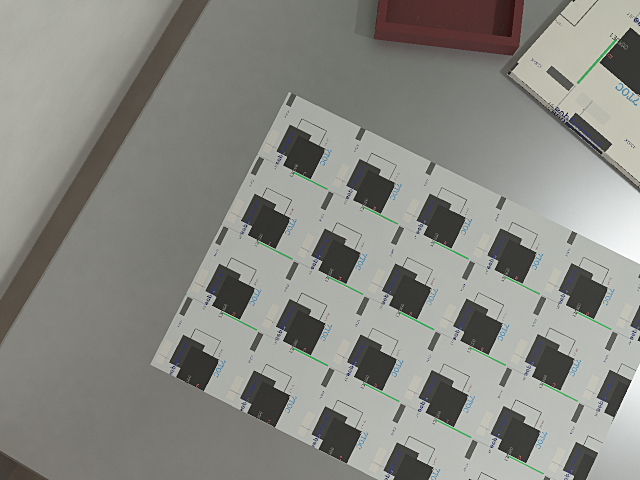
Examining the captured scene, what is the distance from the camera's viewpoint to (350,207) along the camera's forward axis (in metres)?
0.611

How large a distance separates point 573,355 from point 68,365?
0.343 metres

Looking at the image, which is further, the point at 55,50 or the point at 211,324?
the point at 211,324

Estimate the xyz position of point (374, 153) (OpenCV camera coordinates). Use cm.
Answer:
(3.8, -6.0, 61.4)

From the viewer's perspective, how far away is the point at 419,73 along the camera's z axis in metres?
0.619

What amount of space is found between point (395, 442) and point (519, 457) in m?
0.084

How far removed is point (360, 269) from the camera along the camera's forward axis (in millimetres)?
608

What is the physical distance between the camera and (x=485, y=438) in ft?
1.963

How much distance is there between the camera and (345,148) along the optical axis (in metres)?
0.615

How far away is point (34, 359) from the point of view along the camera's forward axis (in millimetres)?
603

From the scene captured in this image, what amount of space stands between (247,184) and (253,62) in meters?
0.086

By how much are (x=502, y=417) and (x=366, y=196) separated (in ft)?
0.577

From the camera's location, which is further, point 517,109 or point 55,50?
point 517,109

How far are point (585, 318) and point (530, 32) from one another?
0.202 metres

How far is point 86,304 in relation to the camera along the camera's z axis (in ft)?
1.988

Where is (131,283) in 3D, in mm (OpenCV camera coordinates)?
(-129, 30, 607)

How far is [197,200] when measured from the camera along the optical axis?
0.612 meters

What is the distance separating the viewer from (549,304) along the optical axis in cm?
60.6

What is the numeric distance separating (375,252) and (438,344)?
0.076 metres

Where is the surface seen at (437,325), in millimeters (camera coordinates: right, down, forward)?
(80, 58, 605)
